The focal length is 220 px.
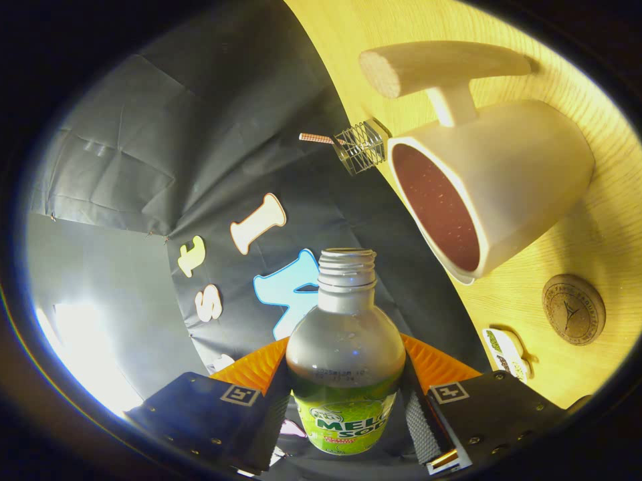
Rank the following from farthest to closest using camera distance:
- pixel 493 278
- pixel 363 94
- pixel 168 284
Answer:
pixel 168 284 → pixel 363 94 → pixel 493 278

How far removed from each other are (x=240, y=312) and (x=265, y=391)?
0.825 metres

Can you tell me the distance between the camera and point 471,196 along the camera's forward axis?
0.046 meters

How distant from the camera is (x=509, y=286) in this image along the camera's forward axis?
0.631 feet

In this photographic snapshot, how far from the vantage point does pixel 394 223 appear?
603mm

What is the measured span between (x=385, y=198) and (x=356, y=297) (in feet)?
1.937

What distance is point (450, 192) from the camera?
9.9 centimetres

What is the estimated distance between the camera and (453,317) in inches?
18.63

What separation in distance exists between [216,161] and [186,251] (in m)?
0.590

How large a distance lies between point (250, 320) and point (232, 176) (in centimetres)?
71.1

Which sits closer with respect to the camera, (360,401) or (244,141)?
(360,401)

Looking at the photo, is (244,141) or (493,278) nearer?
(493,278)

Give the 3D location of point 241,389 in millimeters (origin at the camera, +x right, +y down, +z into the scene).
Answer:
(-35, 68, 64)

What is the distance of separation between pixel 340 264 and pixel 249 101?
2.825 ft

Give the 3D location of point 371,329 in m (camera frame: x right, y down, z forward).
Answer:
(0.022, 0.047, 0.091)

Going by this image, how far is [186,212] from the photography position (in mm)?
1055

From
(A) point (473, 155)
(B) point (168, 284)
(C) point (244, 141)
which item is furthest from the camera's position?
(B) point (168, 284)

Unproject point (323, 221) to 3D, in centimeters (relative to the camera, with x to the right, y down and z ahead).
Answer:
(0.7, -7.1, 70.7)

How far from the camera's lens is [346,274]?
0.096 meters

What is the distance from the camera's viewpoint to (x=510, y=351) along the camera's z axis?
18.8 cm

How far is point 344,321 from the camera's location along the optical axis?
0.308 feet

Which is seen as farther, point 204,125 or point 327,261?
point 204,125

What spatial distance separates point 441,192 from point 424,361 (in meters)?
0.104
